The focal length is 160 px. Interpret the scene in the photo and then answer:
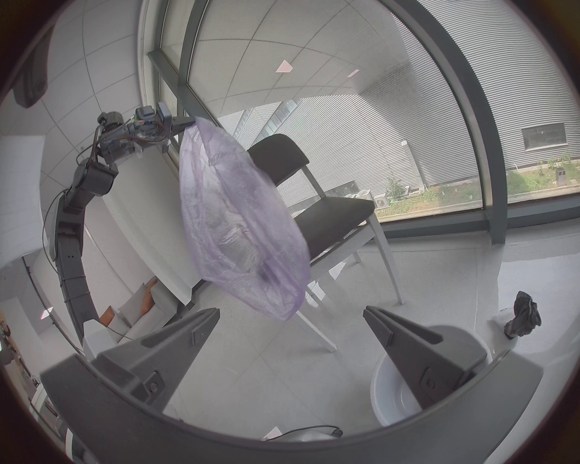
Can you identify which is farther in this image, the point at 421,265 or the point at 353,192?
the point at 353,192

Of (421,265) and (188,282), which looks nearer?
(421,265)

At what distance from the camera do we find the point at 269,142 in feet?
2.023

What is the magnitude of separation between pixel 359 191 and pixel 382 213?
7.37 inches

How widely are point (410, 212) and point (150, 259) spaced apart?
2791 mm

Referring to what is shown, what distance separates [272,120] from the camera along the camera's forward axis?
868 mm

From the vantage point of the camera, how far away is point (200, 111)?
1.099 metres

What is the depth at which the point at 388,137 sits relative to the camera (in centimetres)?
55.2

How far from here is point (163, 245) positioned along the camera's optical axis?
2.093 metres

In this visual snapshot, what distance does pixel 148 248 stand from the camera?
1.788 metres

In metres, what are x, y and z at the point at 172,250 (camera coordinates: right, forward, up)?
(-1.954, 2.237, -0.316)

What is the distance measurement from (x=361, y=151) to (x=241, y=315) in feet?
4.433

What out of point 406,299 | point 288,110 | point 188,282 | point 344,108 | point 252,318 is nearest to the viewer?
point 406,299

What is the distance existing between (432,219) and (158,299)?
2918 millimetres

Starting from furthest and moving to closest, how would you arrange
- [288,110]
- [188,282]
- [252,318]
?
[188,282] → [252,318] → [288,110]

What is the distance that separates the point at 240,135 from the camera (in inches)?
45.37

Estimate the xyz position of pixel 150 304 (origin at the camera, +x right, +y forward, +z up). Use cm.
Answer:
(-199.4, 167.4, -104.7)

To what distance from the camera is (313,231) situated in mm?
411

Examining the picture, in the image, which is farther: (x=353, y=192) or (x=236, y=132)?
(x=236, y=132)

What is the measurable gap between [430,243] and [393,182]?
34.4cm

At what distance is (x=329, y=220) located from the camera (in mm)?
400

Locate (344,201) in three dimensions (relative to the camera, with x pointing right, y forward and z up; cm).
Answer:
(17.3, 46.7, 9.6)

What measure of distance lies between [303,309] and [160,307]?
2181 mm
